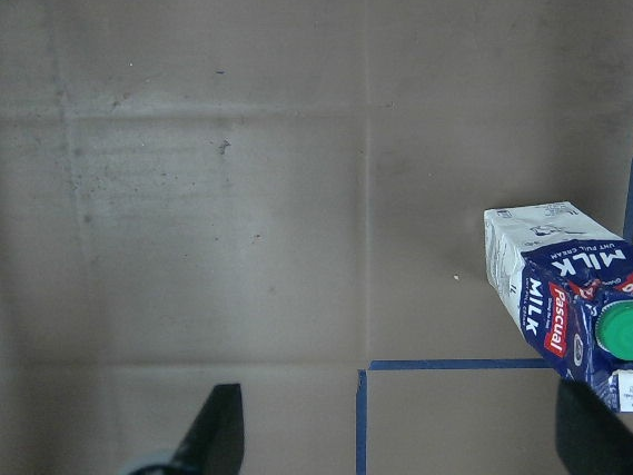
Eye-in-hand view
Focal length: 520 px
Operator: Along the tool's pointing axis, how far past the tip is the green cap?
A. 68 millimeters B. 113 millimeters
Robot: B. 113 millimeters
Operator: What's the lateral misalignment of the green cap relative to the jaws?
A. right 132 millimeters B. left 132 millimeters
Robot: A. right 132 millimeters
